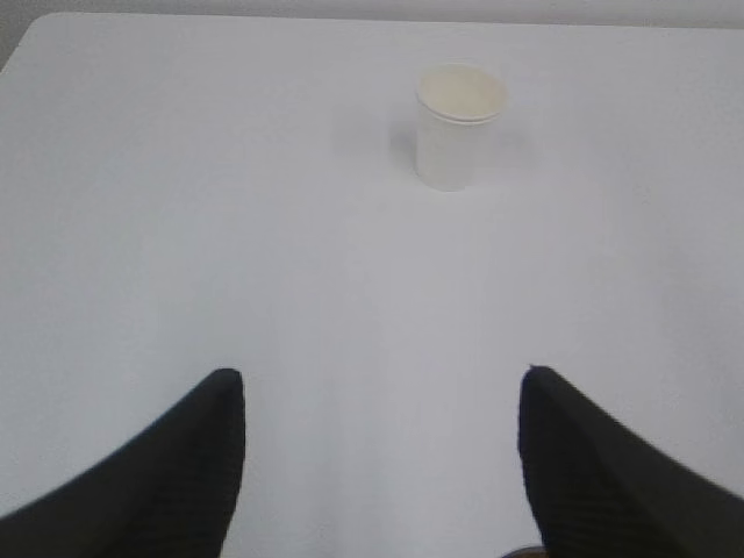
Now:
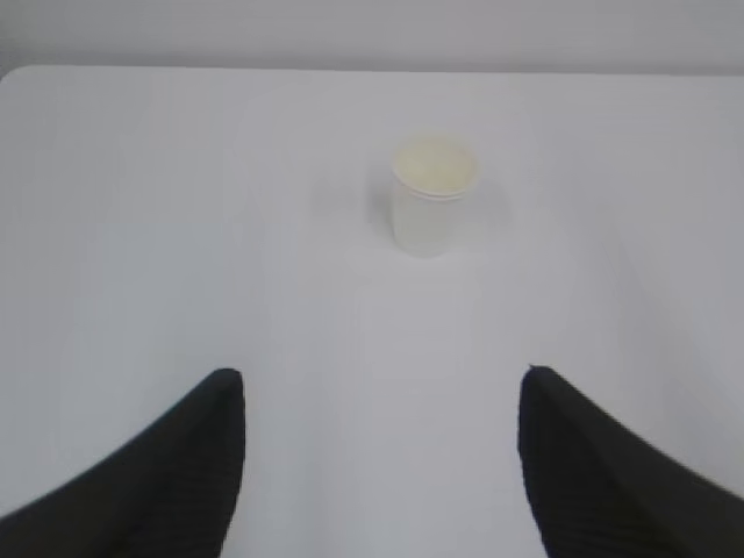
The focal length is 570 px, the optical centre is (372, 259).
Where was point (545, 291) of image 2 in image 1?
[570, 222]
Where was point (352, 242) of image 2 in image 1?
[376, 175]
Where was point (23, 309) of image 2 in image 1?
[53, 232]
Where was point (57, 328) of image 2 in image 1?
[87, 249]
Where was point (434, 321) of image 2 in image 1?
[457, 249]
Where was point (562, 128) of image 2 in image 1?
[586, 71]
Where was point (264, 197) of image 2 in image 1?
[287, 133]
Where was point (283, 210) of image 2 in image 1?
[306, 146]
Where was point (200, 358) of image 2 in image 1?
[227, 279]
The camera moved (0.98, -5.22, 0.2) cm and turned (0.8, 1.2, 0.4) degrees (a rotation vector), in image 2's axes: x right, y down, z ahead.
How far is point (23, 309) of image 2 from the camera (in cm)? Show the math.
Match in image 1: (53, 232)
Lens distortion: small
With the camera's turn undone = (53, 232) rotated by (-0.8, -1.2, -0.4) degrees = (37, 242)
Shift in y = 242 − 309 = -67 px
Pixels from centre = 242 − 259 = -17 px
Depth = (focal length × move down − pixels from centre × move ahead) ÷ shift = (570 × (-5.22) − (-17) × 0.2) ÷ (-67) = (-2975.4 − (-3.4)) ÷ (-67) = -2972 ÷ (-67) = 44.4 cm
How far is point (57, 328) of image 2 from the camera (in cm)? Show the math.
Match in image 1: (87, 249)
Lens distortion: small
With the camera's turn undone = (87, 249) rotated by (-0.8, -1.2, -0.4) degrees = (72, 259)
Shift in y = 259 − 328 = -69 px
Pixels from centre = 259 − 259 = 0 px
Depth = (focal length × move down − pixels from centre × move ahead) ÷ shift = (570 × (-5.22) − 0 × 0.2) ÷ (-69) = (-2975.4 − 0) ÷ (-69) = -2975.4 ÷ (-69) = 43.1 cm
